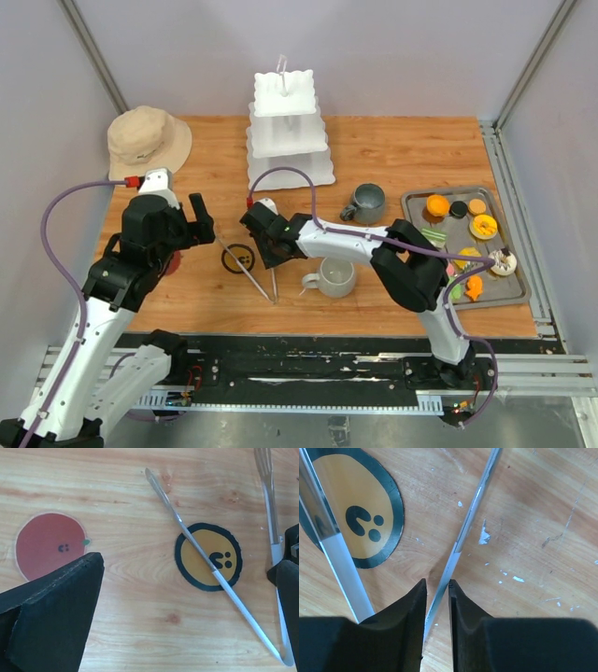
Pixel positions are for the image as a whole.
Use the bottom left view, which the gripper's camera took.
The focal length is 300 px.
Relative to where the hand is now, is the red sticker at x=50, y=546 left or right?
left
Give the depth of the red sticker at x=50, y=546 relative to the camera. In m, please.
0.353
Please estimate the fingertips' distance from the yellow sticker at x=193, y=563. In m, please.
0.231
